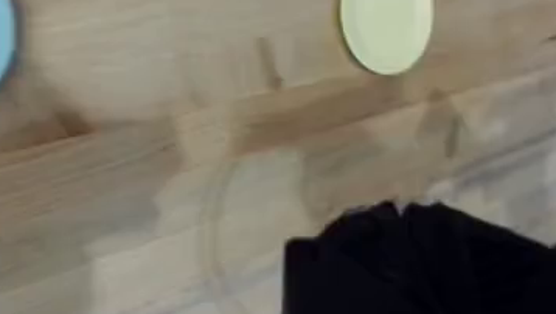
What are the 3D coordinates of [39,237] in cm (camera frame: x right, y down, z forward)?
(-16.4, 5.5, 38.4)

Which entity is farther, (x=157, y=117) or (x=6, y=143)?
(x=157, y=117)

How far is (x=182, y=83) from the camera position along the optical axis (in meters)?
0.432

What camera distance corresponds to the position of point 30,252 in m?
0.381

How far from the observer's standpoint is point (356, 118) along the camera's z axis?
53.2 centimetres

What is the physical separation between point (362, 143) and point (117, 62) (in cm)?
24.3

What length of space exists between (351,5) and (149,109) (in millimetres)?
211

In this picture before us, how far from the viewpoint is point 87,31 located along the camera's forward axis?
391 millimetres

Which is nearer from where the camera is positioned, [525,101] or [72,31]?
[72,31]

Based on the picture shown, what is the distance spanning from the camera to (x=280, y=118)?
0.485 meters

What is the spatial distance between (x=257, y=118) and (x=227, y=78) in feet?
0.140

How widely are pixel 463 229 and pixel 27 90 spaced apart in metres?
0.305

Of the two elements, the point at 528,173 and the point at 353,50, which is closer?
the point at 353,50

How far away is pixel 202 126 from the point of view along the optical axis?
445 millimetres

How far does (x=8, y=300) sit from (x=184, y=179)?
149mm

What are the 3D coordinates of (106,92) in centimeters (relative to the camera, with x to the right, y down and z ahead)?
(-12.2, -4.6, 40.1)

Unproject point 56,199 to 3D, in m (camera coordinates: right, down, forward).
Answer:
(-0.153, 0.030, 0.388)

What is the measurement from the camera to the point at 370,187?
1.804 ft

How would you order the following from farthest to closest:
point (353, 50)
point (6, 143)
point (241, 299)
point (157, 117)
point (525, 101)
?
point (525, 101) → point (353, 50) → point (241, 299) → point (157, 117) → point (6, 143)

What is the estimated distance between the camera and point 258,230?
1.586ft

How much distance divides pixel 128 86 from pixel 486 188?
431 millimetres

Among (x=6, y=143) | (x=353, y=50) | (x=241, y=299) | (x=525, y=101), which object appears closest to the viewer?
(x=6, y=143)

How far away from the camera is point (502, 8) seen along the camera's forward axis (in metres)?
0.631
